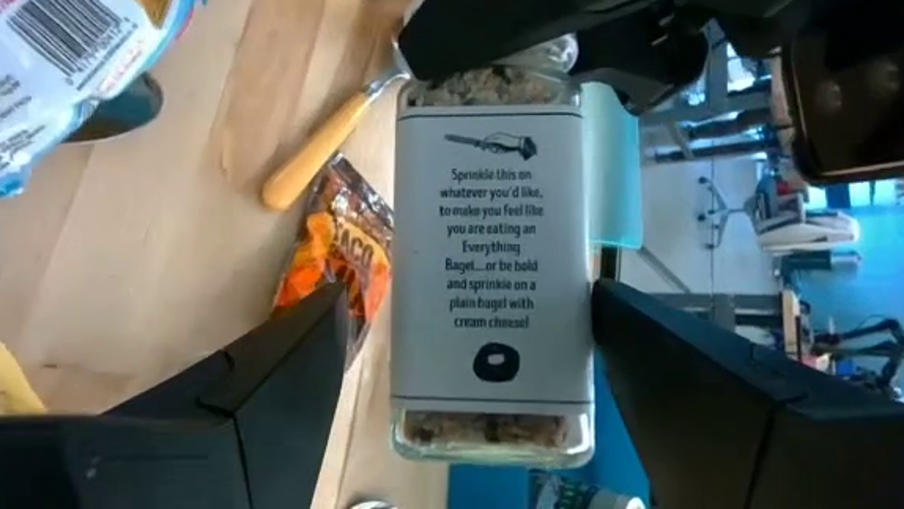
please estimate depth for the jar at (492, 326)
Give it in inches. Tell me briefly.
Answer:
Close to 4.1 inches.
